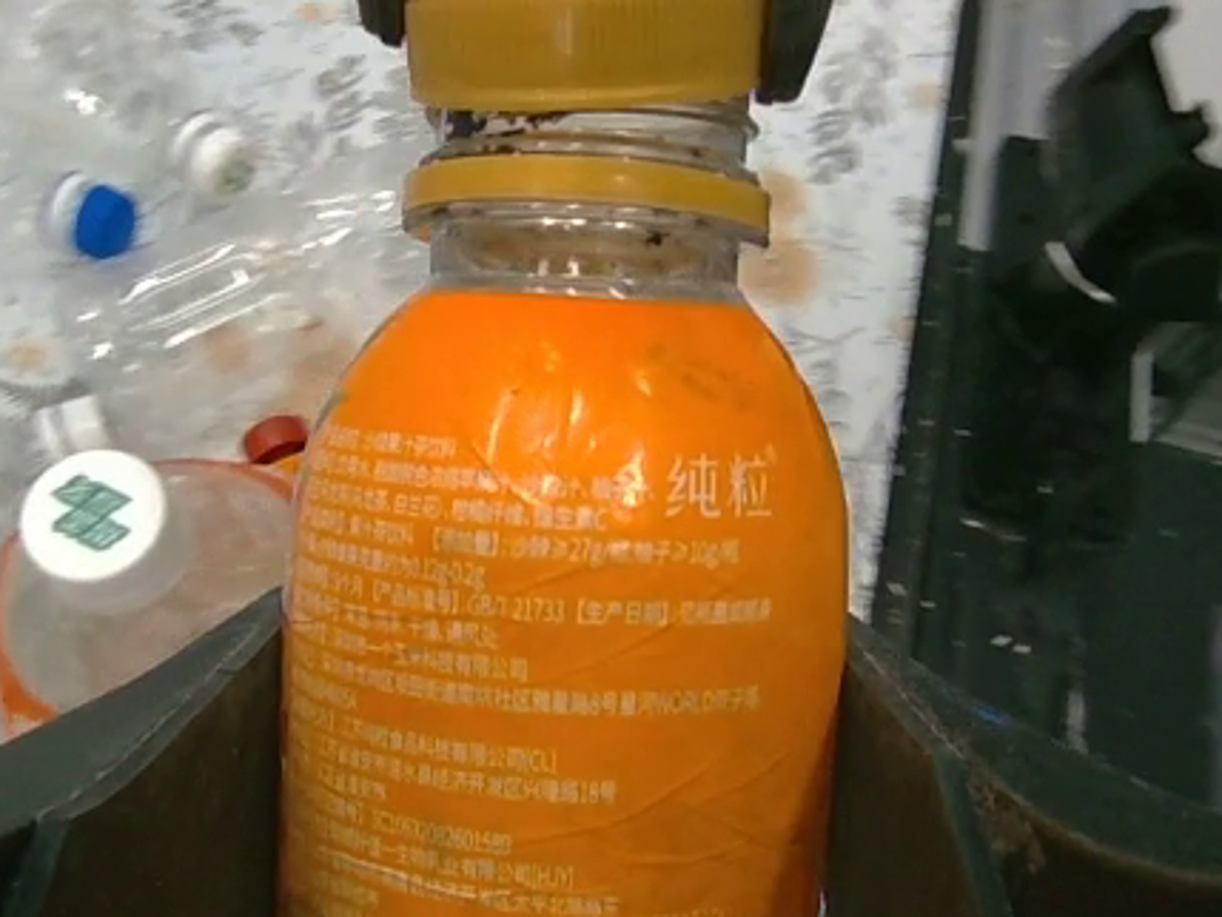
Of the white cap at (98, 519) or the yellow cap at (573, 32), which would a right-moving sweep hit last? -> the yellow cap
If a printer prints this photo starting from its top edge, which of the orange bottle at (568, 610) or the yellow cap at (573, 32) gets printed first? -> the yellow cap
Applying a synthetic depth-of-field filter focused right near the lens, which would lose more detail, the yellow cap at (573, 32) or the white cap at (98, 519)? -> the white cap
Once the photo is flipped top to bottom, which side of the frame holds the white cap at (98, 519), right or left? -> left
